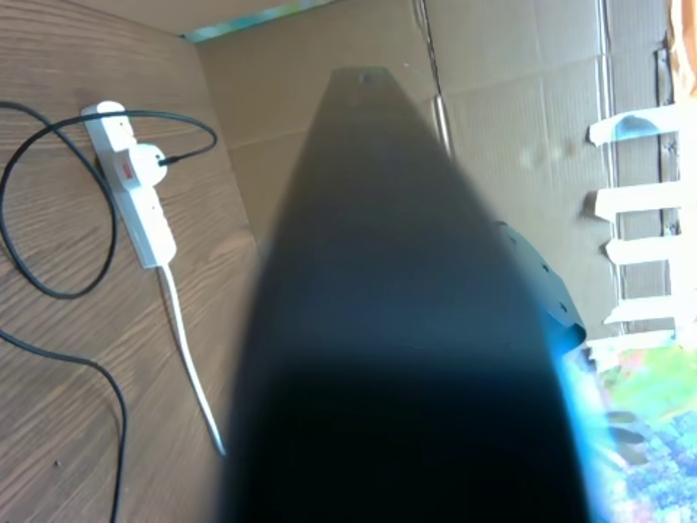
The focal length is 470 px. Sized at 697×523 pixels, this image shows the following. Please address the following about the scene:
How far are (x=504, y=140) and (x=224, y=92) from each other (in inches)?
22.35

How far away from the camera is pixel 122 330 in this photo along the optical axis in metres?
0.531

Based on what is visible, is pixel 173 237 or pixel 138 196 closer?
pixel 138 196

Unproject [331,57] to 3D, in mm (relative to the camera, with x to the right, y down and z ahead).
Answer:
(-33, -394, 909)

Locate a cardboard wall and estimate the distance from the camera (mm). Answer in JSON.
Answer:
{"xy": [520, 100], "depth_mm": 906}

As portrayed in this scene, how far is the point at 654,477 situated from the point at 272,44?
1.337 meters

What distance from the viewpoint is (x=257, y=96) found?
0.947 metres

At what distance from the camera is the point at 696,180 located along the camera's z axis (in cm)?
93.5

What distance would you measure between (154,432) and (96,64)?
462mm

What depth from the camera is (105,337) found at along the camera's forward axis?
0.499m

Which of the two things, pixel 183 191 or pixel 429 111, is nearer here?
pixel 183 191

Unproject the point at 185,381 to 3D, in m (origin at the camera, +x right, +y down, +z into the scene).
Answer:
(-0.225, 0.165, 0.640)

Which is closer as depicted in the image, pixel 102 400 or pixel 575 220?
pixel 102 400

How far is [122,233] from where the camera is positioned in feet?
1.865

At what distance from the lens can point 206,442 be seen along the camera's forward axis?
2.179ft

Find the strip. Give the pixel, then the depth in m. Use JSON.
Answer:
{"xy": [134, 204], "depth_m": 0.565}

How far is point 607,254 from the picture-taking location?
99.5cm

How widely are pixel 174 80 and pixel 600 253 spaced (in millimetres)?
894

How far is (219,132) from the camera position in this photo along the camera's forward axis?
0.964 m
